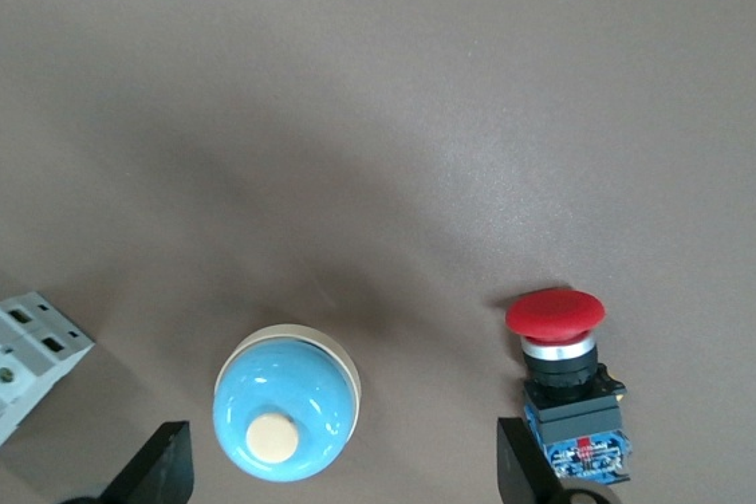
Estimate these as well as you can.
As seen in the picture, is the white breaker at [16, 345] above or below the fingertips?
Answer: Above.
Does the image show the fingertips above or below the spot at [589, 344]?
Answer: Below.
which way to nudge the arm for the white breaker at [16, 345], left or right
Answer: Left.
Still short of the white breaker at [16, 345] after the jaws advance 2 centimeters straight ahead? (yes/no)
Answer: Yes.
